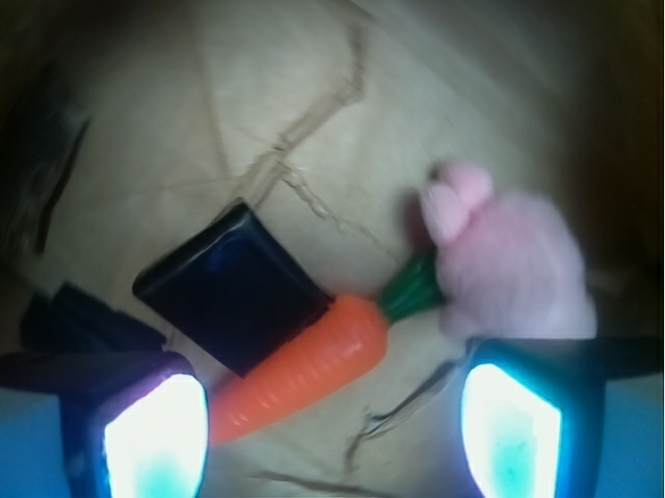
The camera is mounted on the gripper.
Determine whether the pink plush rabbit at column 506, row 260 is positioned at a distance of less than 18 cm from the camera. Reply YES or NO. YES
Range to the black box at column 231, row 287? 11.2 cm
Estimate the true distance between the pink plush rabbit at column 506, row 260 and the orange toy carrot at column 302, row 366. 7.4 cm
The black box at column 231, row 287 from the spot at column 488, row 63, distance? 12.1 cm
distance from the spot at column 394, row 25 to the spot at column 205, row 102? 7.0 cm
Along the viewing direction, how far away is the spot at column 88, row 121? 11.4 cm
